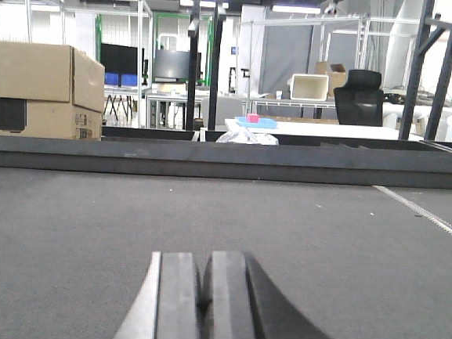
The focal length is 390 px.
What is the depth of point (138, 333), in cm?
8.3
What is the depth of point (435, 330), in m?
0.396
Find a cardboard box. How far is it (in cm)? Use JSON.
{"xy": [24, 89], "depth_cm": 89.7}
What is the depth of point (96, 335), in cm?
36.2
